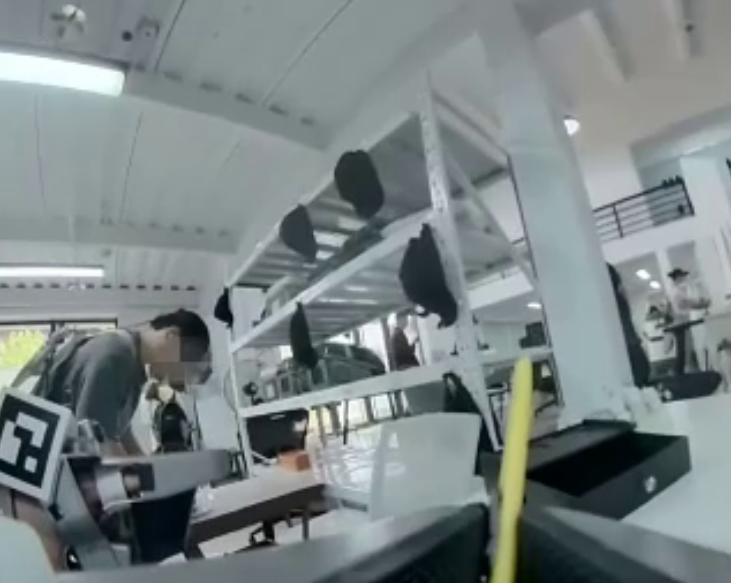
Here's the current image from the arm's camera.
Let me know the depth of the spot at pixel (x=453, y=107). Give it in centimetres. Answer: The camera is 119.4 centimetres from the spot at pixel (x=453, y=107).
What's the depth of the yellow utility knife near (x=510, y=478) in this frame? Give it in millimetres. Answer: 91 millimetres or so.
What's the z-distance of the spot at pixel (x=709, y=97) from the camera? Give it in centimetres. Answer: 353.1 centimetres.
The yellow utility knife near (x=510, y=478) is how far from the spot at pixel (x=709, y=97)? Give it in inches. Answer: roughly 282.0 inches
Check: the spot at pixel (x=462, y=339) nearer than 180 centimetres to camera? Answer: Yep.
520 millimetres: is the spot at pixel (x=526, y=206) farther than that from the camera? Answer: Yep.
